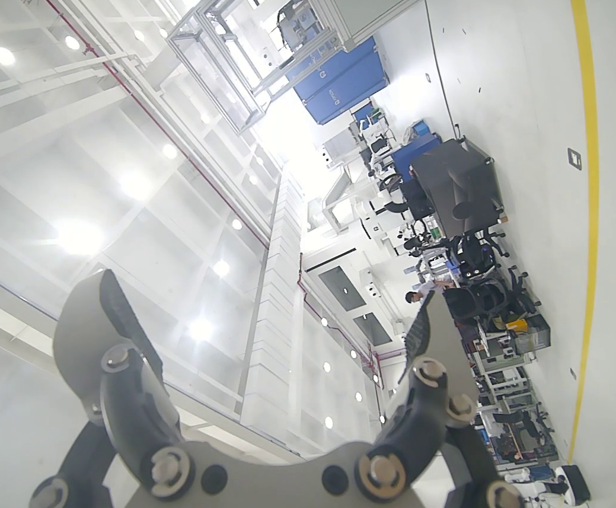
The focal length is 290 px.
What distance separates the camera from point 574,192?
1.709 m

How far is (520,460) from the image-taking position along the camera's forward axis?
497.9cm

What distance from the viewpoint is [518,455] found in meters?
5.035

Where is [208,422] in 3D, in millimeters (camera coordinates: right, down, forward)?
(-1091, 1867, 2887)

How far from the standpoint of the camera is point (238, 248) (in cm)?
575.1

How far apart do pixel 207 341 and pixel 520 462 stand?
6.091 meters

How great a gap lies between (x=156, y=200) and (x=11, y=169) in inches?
73.09

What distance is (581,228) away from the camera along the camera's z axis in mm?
1806

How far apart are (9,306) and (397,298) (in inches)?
314.75

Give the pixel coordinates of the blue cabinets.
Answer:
(344, 80)

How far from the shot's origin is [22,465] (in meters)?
1.753

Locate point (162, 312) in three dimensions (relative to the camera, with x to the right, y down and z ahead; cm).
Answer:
(-202.1, 81.0, 371.5)

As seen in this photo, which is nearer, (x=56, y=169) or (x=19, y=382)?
(x=19, y=382)

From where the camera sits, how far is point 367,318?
877.6 centimetres

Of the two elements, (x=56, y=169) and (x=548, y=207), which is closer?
(x=548, y=207)

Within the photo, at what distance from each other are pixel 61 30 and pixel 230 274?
4781 millimetres

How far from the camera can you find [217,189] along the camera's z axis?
5.894 m
